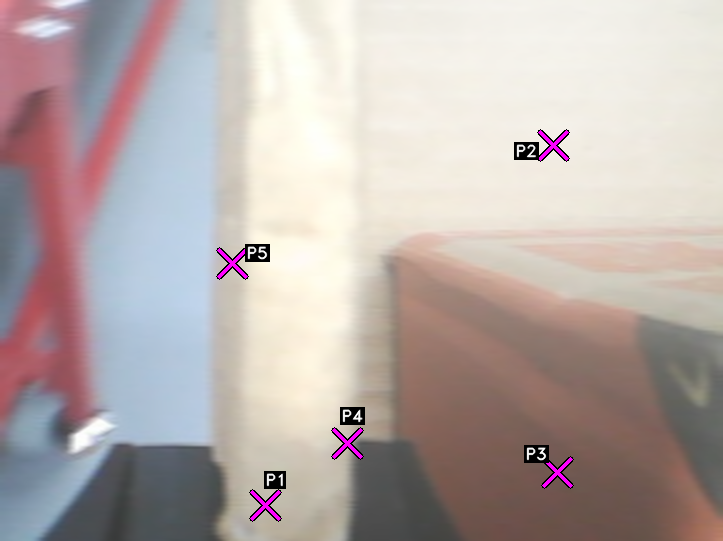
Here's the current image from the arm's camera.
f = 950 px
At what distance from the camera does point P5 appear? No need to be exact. 0.09 metres
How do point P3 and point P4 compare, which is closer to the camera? point P4
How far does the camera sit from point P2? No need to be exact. 0.26 metres
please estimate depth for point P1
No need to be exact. 0.08 metres
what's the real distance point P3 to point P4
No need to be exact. 0.06 metres
